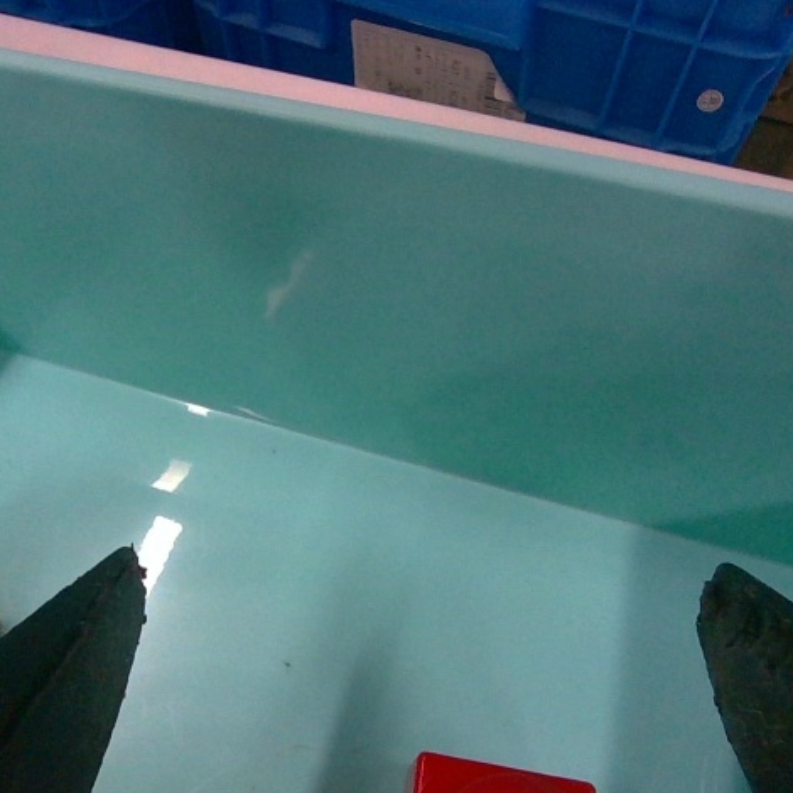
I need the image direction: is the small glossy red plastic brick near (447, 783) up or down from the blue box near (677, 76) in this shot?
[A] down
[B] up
[A]

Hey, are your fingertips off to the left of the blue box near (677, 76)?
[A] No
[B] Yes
[B]

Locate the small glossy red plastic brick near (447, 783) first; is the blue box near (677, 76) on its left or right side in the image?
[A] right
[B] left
[A]

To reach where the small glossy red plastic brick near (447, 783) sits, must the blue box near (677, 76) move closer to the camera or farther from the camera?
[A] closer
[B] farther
[A]

